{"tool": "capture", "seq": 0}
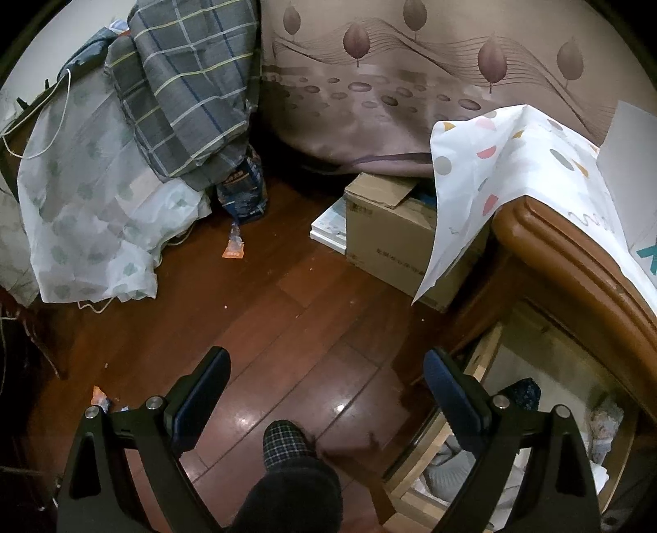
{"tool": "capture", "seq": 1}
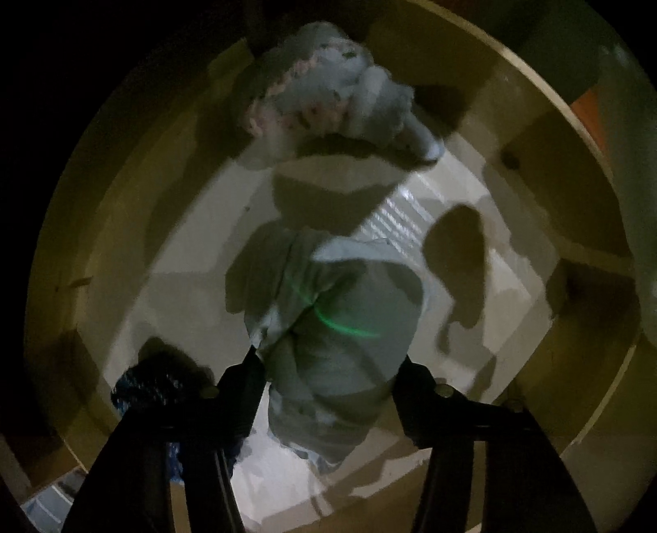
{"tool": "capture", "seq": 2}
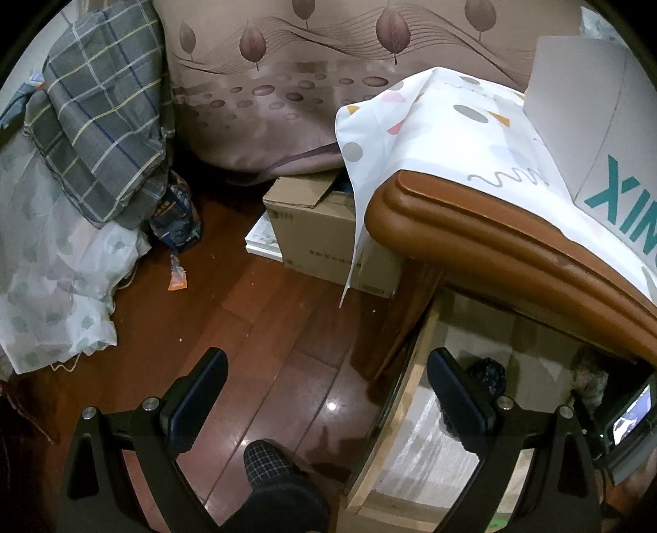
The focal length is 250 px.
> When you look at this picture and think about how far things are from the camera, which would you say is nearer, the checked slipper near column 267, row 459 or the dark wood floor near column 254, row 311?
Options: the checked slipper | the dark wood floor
the checked slipper
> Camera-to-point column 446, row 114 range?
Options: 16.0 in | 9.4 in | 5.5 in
5.5 in
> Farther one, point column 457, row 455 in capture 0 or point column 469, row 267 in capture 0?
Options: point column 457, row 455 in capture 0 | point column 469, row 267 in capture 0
point column 469, row 267 in capture 0
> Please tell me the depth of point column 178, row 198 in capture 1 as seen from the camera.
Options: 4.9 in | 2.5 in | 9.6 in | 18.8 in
4.9 in
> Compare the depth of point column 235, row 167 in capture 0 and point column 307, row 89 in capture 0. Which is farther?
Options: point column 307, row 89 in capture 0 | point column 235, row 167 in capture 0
point column 235, row 167 in capture 0
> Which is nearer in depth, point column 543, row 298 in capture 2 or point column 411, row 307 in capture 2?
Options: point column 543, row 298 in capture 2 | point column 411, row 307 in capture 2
point column 543, row 298 in capture 2
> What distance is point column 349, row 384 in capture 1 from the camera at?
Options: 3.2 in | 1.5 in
3.2 in
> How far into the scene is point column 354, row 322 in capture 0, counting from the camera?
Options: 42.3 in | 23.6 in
23.6 in
